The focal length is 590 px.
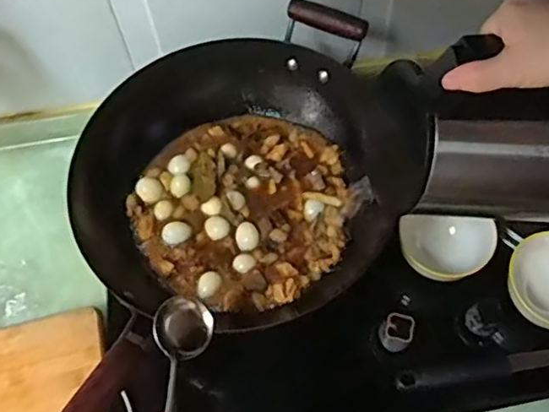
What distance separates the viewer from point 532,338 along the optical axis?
0.67 metres

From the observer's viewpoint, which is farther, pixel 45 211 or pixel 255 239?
pixel 45 211

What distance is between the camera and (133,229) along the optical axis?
0.67m

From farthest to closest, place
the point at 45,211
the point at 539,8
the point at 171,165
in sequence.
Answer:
1. the point at 45,211
2. the point at 171,165
3. the point at 539,8

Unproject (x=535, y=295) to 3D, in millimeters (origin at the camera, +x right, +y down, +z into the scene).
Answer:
(312, 107, 694)

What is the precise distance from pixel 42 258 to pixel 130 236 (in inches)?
7.25

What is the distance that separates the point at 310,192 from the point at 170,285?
0.19 m

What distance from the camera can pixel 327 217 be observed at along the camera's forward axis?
66.3cm

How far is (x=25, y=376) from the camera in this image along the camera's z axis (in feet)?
2.24

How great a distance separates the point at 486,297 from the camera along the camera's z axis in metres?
0.69

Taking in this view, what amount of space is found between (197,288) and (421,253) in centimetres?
28.1

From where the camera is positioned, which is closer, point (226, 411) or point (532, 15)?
point (532, 15)

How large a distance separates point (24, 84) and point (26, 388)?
374 mm

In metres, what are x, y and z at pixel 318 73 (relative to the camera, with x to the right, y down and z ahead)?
(0.052, -0.154, 0.684)

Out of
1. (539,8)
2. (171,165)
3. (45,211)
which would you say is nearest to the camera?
(539,8)

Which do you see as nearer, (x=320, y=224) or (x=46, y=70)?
(x=320, y=224)

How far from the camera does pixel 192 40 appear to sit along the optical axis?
738 millimetres

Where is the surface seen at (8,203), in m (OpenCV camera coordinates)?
(-0.355, -0.003, 0.817)

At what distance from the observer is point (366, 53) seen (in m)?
0.80

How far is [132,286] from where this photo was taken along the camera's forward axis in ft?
1.94

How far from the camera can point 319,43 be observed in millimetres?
800

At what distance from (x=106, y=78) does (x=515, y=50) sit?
0.55m

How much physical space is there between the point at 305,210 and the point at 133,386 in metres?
0.27
